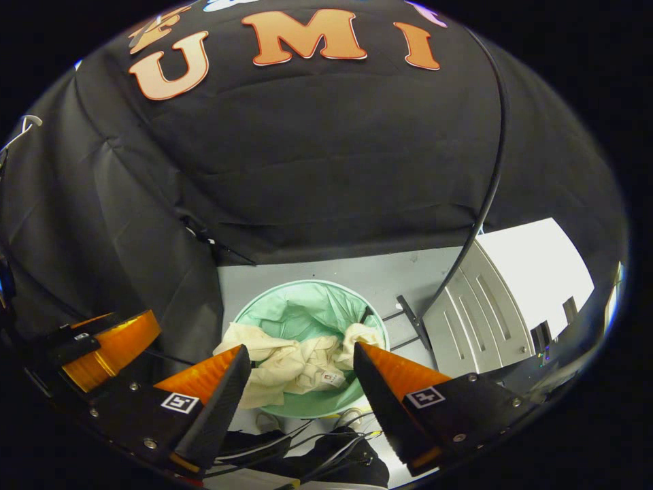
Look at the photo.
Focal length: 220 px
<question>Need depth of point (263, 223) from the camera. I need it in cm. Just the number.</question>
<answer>95.5</answer>
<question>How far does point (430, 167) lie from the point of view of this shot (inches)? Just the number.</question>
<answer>30.1</answer>
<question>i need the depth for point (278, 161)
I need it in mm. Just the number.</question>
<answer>733</answer>
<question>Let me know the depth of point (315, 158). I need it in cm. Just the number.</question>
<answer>73.6</answer>
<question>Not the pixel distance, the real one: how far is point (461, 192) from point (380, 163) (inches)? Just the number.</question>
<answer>17.8</answer>
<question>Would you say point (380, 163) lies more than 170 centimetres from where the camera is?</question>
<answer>no</answer>
